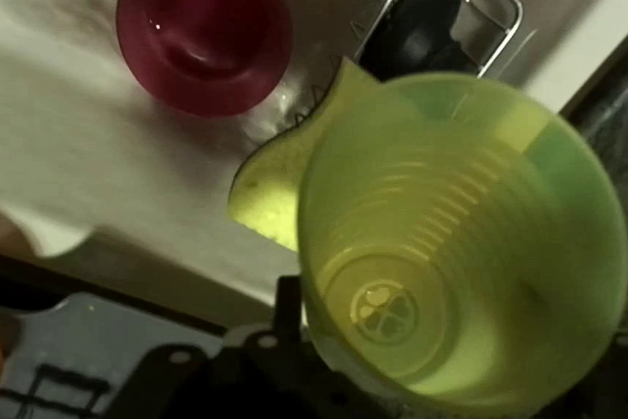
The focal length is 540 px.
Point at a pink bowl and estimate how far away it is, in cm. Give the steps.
Pixel: (205, 33)
Edges: (122, 50), (290, 50)
Span in the image = 290 - 122 = 168 px
Real span ~ 12.0 cm
Depth = focal length * real span / span in the image = 540 * 12.0 / 168 = 38.6 cm
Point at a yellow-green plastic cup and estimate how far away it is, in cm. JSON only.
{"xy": [463, 237], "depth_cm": 17.8}
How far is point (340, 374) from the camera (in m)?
0.102
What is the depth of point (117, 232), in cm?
34.0
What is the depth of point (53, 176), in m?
0.339
